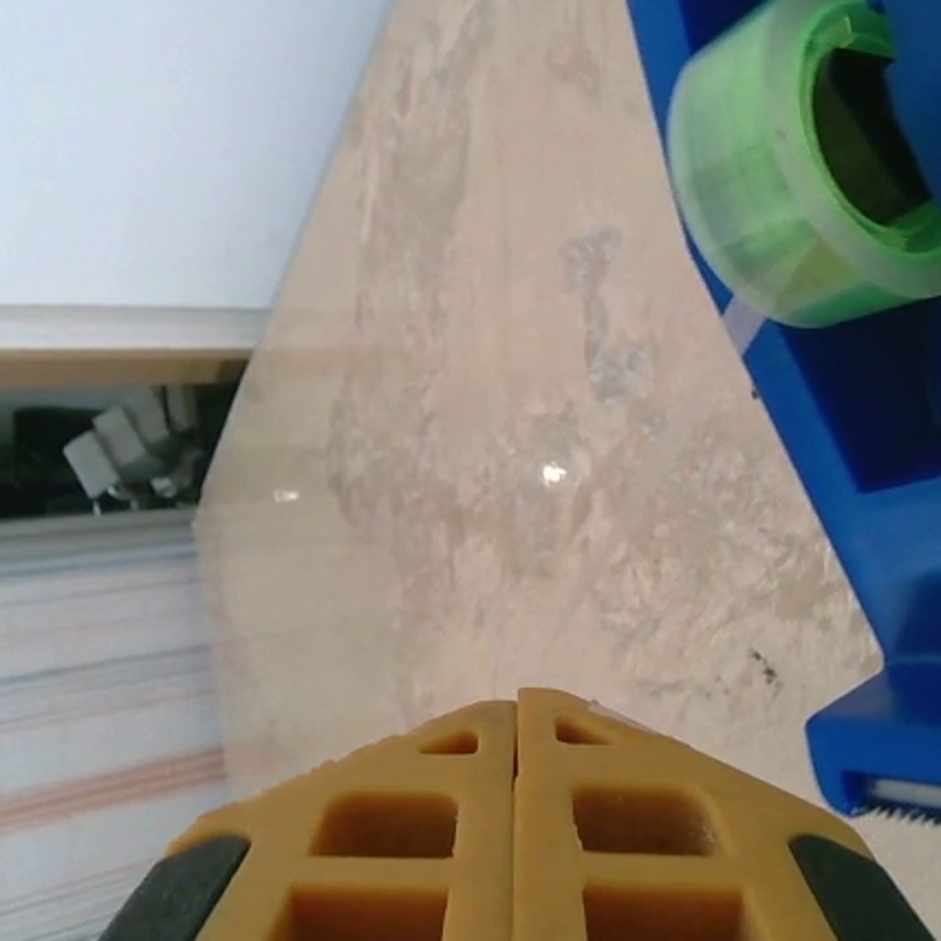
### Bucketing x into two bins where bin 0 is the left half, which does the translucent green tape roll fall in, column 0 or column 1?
column 1

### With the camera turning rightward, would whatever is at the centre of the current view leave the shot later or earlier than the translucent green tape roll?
earlier

